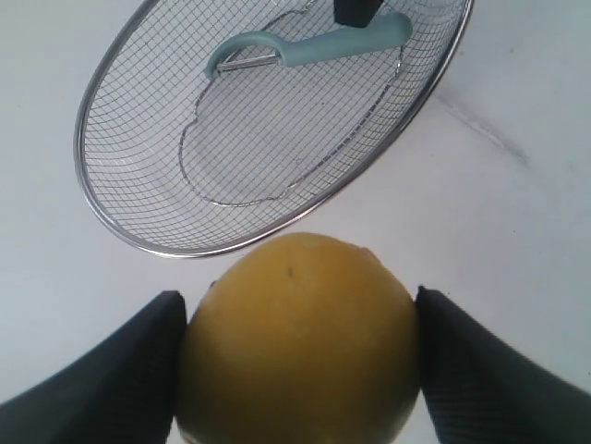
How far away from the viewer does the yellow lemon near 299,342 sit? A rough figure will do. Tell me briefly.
Estimated at 90 mm.
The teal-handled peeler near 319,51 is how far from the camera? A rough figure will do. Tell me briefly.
Its depth is about 358 mm.
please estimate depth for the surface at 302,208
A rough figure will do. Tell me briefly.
About 268 mm.
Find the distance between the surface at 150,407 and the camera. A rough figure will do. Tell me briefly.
Close to 92 mm.
